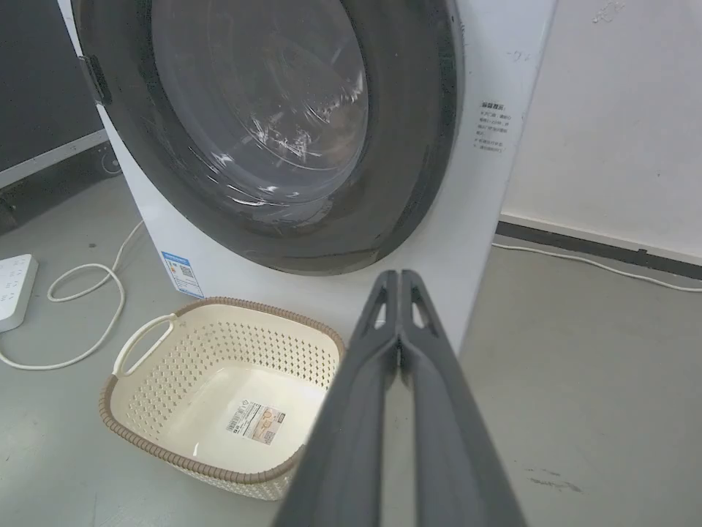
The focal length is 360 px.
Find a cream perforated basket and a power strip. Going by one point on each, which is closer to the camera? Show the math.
Cream perforated basket: pixel (214, 401), depth ≈ 60.3 cm
Power strip: pixel (0, 304), depth ≈ 71.3 cm
Comparison: 60.3 < 71.3
Closer to the camera: cream perforated basket
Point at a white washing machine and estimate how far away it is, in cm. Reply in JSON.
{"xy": [315, 118], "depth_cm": 45.5}
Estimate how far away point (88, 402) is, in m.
0.593
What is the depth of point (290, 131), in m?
0.481
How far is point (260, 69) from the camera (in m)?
0.440
